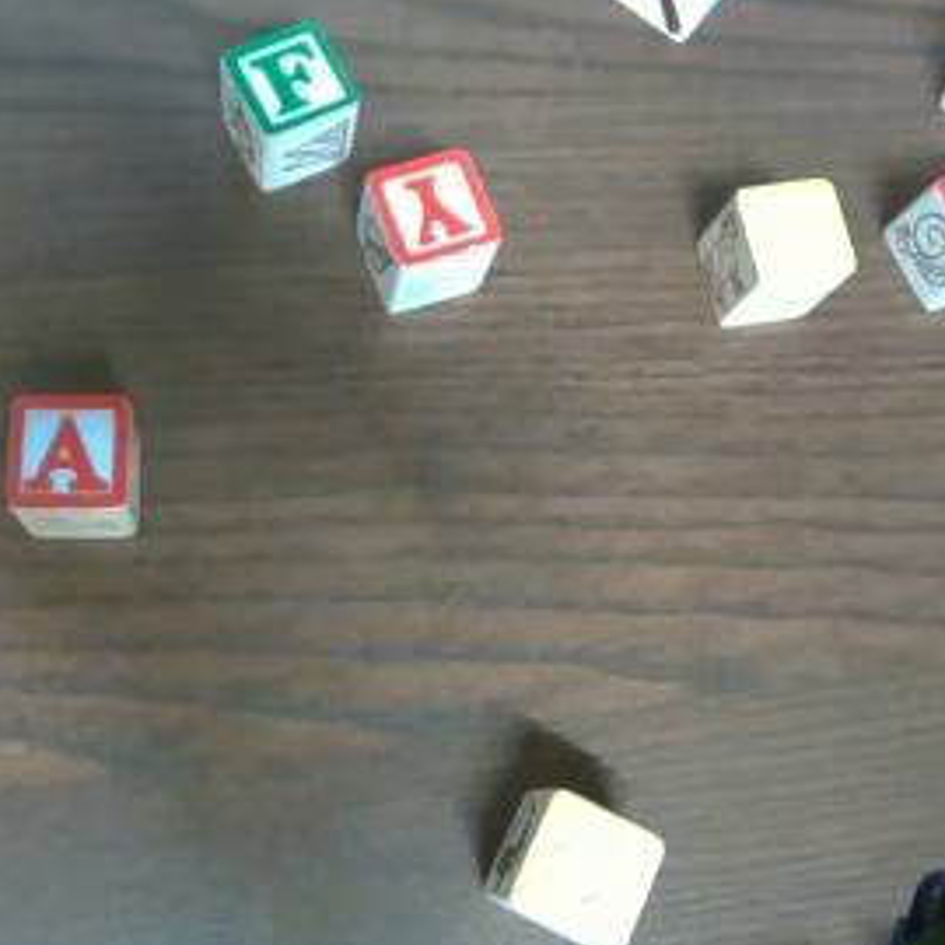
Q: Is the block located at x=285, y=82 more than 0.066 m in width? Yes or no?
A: No.
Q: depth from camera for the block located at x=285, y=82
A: That's 31.5 cm.
